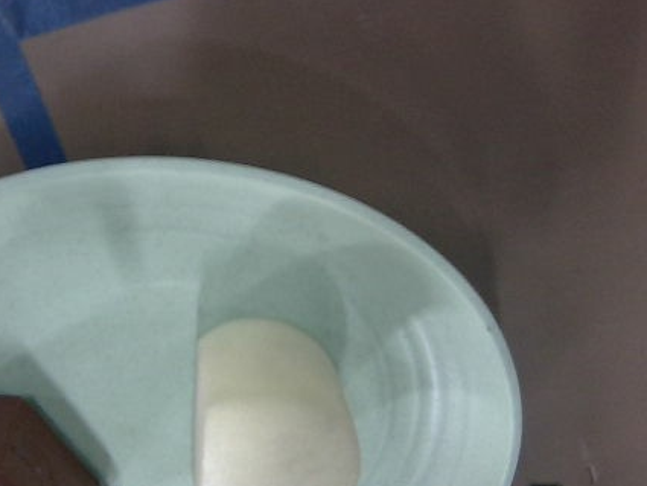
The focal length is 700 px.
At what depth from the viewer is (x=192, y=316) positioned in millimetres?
187

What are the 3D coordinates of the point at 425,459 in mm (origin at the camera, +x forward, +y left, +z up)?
(222, -32, -68)

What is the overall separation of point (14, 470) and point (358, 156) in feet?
0.380

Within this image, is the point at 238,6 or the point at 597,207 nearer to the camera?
the point at 238,6

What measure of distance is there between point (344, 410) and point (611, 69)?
0.105 metres

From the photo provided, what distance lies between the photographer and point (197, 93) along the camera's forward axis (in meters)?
0.160

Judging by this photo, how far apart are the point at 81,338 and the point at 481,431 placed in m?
0.116

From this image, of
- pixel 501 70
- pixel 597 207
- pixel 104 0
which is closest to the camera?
pixel 104 0

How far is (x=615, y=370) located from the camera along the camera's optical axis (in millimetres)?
228

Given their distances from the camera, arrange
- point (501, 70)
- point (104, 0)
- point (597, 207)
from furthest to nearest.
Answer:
1. point (597, 207)
2. point (501, 70)
3. point (104, 0)

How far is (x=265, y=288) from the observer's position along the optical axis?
186 mm

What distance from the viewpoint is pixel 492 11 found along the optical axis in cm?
16.3

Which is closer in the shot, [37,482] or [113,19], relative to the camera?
[113,19]

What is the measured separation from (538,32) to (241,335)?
0.102m

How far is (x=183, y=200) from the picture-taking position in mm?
163

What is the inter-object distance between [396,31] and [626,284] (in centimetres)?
10.5

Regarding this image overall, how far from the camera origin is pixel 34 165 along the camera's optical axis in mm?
162

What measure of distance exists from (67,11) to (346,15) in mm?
60

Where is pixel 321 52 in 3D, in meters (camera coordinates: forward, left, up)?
(0.161, 0.000, 0.043)

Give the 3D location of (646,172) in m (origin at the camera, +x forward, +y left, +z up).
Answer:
(0.192, -0.084, 0.018)

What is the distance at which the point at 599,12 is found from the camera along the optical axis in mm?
167

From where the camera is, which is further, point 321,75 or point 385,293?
point 385,293

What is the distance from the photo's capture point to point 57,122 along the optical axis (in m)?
0.158
